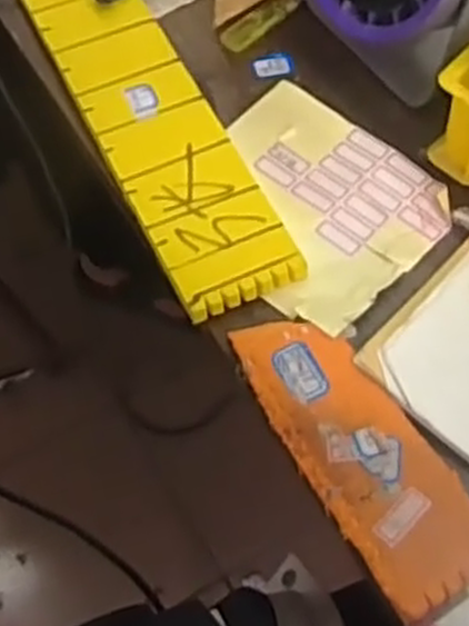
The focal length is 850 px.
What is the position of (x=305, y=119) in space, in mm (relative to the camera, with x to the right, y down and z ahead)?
(50, -137, 612)

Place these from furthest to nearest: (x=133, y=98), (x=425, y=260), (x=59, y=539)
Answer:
1. (x=59, y=539)
2. (x=133, y=98)
3. (x=425, y=260)

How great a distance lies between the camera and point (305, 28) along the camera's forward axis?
66.6 centimetres

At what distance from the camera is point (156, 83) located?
2.041ft

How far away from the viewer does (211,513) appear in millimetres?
1169

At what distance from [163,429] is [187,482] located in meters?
0.081

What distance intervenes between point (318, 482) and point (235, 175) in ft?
0.711

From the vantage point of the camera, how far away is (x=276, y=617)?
0.550 metres

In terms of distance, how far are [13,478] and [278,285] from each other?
78.8 cm

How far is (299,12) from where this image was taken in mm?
672

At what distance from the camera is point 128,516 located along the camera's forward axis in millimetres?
1187

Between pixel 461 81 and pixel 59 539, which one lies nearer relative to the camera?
pixel 461 81

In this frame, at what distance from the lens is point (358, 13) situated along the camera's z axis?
0.586 m

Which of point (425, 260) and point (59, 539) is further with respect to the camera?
point (59, 539)

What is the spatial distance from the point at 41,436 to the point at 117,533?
6.89 inches

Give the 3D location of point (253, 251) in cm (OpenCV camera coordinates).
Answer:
(1.3, -3.9, 54.5)

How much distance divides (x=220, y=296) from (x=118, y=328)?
715 millimetres

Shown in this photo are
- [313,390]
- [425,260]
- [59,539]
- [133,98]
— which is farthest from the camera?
[59,539]

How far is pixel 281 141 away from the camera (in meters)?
0.606

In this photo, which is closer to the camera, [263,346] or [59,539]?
[263,346]

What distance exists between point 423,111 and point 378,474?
0.919 ft

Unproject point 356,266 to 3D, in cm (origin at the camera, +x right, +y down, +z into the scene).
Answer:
(7.9, -3.0, 55.1)

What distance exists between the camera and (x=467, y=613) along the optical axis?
440 mm
